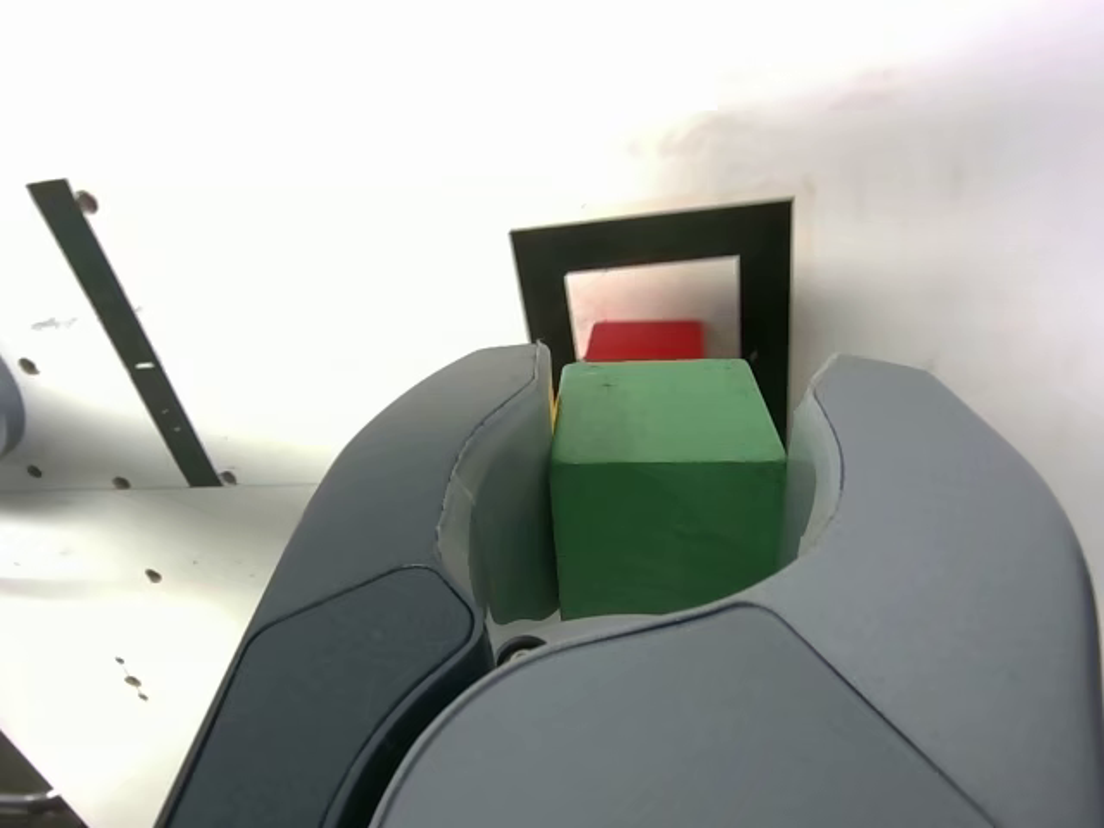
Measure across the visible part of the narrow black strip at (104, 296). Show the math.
Physical span ≈ 14.8 cm
Endpoints: (45, 182), (203, 485)
Apparent span = √((203 − 45)² + (485 − 182)²) = 342 px
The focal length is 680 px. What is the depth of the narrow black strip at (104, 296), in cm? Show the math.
Depth = focal length × physical span ÷ apparent span = 680 × 14.8 ÷ 342 = 29.4 cm
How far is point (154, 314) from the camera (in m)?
0.286
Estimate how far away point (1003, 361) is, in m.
0.239
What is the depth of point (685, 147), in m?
0.219
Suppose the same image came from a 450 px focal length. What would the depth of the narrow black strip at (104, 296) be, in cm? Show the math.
Depth = focal length × physical span ÷ apparent span = 450 × 14.8 ÷ 342 = 19.5 cm
